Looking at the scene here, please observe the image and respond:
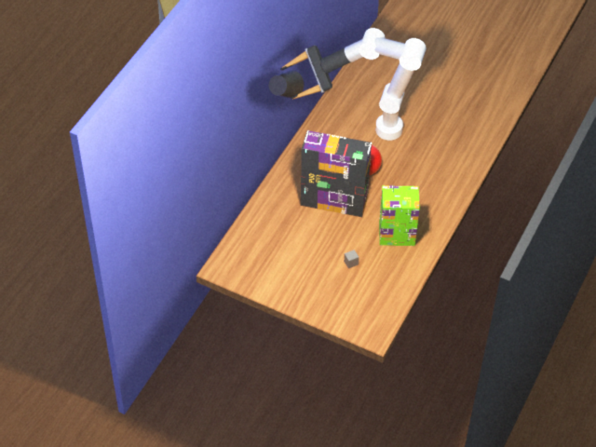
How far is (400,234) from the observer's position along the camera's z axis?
3.395 metres

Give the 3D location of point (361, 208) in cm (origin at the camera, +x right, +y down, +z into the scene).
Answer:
(15.9, -3.8, 345.7)

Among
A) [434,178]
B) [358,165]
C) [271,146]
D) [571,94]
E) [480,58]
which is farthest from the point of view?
[571,94]

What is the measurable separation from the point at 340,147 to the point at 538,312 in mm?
681

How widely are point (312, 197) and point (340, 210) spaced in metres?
0.079

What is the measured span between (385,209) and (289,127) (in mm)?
1252

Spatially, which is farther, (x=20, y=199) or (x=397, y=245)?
(x=20, y=199)

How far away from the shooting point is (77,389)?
4.172 metres

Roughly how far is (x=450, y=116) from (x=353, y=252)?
1.821 ft

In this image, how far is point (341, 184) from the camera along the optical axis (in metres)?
3.407

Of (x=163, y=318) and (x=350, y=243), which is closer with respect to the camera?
(x=350, y=243)

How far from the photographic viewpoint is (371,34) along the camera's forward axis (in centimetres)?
350.6

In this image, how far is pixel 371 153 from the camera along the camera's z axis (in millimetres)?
3520

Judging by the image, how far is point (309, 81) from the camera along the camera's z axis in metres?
4.533

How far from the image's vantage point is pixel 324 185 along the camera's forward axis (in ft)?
11.236

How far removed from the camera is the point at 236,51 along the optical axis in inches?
151.44

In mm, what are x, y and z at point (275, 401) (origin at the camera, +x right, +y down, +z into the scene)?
(-68, 533, 4153)

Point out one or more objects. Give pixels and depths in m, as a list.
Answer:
- box (334,173): 3.380 m
- cup (287,84): 3.600 m
